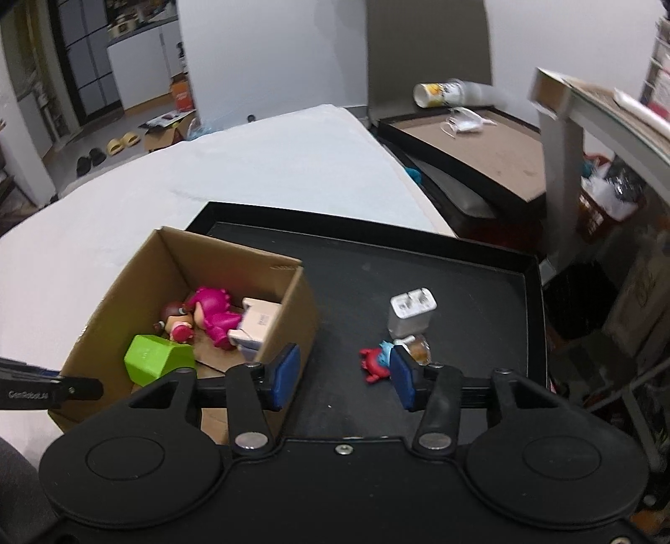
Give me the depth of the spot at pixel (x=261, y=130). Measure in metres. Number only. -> 0.582
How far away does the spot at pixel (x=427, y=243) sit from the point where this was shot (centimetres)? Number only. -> 34.3
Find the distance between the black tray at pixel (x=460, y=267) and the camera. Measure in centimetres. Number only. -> 34.3
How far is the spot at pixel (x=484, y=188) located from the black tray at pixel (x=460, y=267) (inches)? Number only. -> 7.4
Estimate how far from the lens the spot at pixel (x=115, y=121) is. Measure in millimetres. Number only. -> 1952
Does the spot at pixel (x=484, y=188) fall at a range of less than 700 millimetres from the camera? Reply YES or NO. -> YES.
